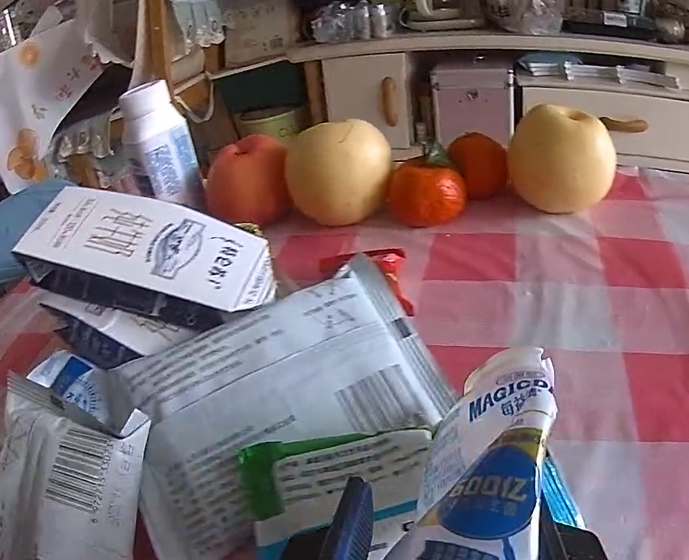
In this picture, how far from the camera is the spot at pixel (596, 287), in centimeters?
~26.5 centimeters.
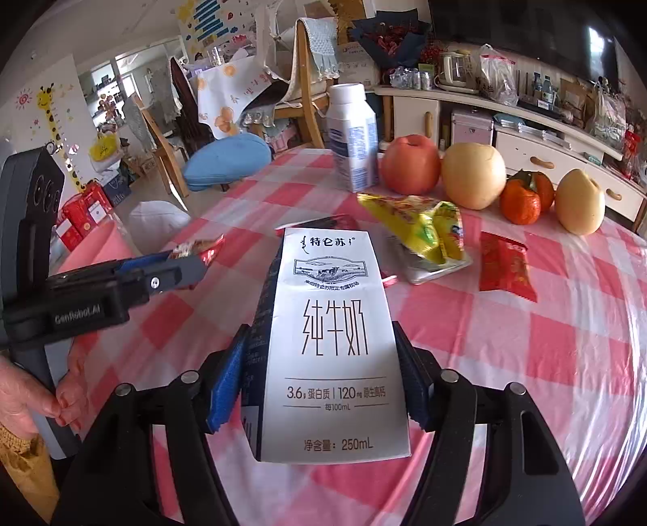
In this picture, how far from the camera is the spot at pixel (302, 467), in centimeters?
~11.2 centimeters.
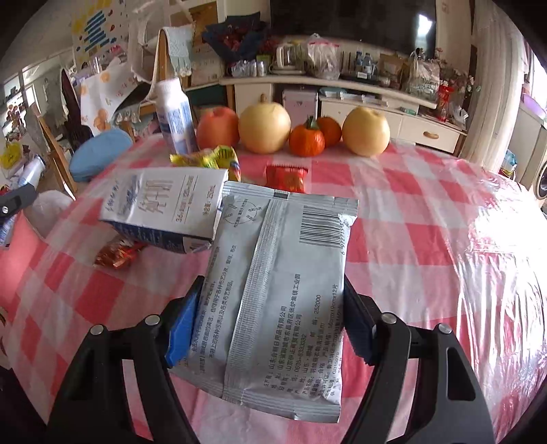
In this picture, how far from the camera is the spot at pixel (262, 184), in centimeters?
~25.5 centimeters.
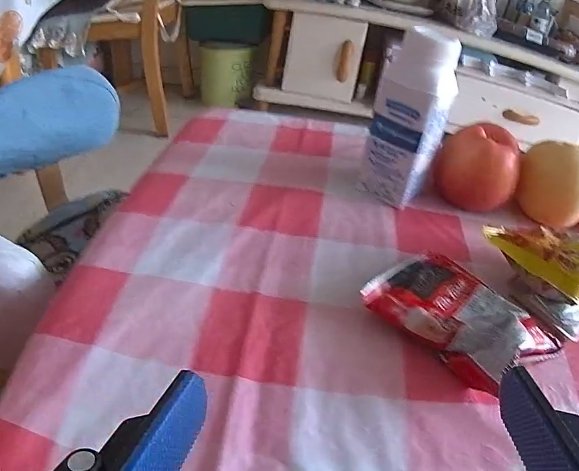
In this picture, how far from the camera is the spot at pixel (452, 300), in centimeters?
~22.0 centimeters.
